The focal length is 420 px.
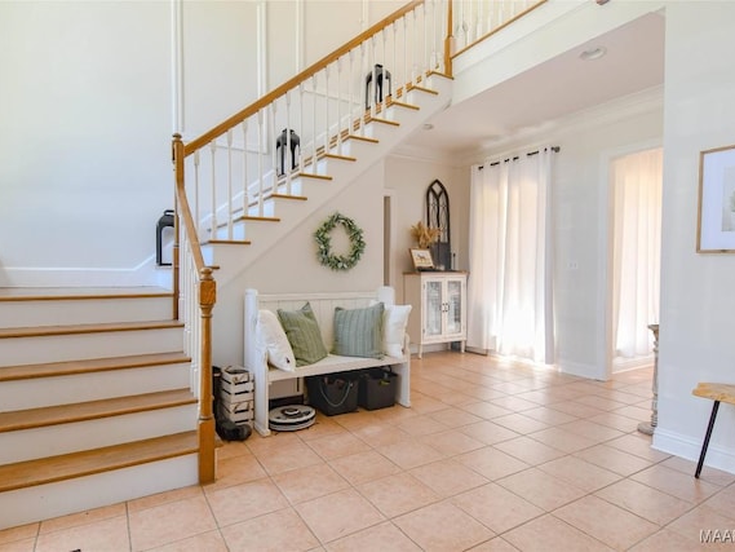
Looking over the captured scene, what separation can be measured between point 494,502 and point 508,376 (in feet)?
8.34

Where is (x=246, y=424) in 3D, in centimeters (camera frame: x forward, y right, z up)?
(293, -84, -103)

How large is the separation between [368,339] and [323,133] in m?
2.35

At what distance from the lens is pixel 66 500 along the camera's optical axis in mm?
1952

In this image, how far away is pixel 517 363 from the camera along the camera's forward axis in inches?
199

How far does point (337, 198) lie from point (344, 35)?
2260 millimetres

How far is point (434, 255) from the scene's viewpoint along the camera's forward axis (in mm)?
5847

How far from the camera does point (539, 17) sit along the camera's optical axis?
3.34 m

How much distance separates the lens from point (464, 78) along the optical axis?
4.09m

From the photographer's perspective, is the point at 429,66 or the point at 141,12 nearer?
the point at 141,12

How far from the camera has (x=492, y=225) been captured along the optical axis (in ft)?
17.9

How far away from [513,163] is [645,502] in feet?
13.0

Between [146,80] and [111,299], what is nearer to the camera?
[111,299]

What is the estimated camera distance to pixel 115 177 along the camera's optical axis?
3.82 m

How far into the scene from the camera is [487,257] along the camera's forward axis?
5.49 m

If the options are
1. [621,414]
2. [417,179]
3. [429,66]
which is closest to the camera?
[621,414]

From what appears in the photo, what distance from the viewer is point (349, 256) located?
155 inches

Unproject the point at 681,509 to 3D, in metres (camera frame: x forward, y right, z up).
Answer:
(2.02, 1.52, -1.13)

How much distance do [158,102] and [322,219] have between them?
1912 mm

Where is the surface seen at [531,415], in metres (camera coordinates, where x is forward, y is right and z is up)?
(3.32, 1.30, -1.10)

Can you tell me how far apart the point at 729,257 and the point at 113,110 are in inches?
187

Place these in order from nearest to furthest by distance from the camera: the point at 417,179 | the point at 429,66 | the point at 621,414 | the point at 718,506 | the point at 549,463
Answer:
1. the point at 718,506
2. the point at 549,463
3. the point at 621,414
4. the point at 429,66
5. the point at 417,179

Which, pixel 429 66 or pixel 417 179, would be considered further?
pixel 417 179
